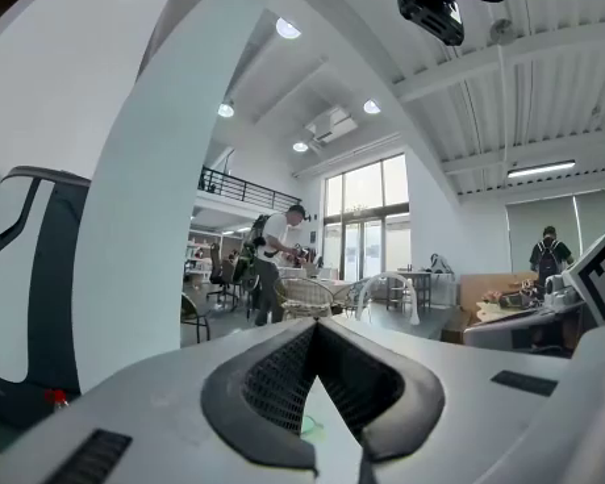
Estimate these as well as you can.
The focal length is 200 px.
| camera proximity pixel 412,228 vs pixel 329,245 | pixel 412,228 |
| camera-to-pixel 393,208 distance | 516 centimetres |
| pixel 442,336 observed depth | 251 centimetres |
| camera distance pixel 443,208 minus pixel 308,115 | -133 centimetres |
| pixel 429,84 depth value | 119 centimetres |
